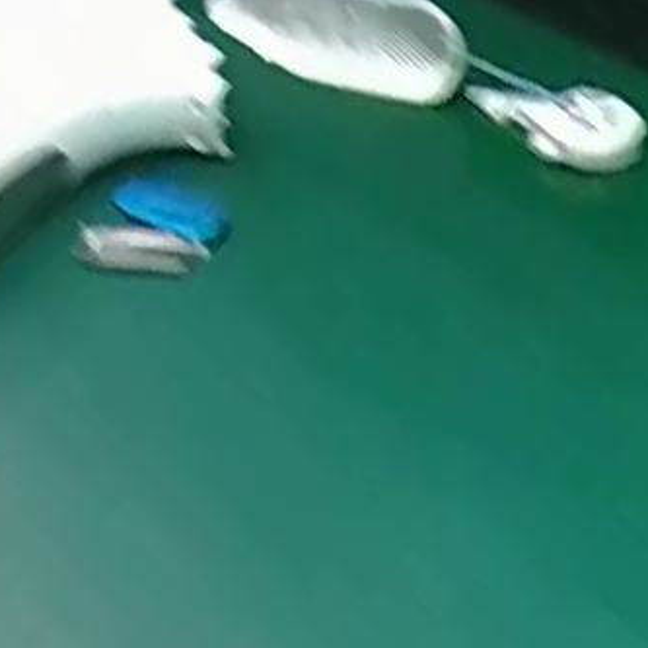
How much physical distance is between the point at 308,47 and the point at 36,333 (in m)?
0.281

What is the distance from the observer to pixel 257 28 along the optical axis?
733mm

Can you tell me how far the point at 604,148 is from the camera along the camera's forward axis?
59.9cm

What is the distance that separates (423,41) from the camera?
0.668 metres

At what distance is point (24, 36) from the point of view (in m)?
1.123

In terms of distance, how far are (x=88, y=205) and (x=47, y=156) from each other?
1.18 inches

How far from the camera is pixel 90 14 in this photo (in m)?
1.170

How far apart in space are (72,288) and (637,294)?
280 mm

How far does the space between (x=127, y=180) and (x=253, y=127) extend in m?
0.073

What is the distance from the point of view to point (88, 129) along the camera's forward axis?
1.860ft

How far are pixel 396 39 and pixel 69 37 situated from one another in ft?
1.865

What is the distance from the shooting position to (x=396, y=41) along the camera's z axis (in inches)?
26.95

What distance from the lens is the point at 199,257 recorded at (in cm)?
55.9

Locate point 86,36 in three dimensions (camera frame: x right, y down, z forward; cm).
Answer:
(-22.2, -26.9, 119.0)

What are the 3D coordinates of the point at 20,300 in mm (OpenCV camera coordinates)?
(-130, -10, 538)

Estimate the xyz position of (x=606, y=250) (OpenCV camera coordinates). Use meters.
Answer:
(0.142, -0.037, 0.630)

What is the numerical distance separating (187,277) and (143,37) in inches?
29.60

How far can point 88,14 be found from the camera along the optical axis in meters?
1.171
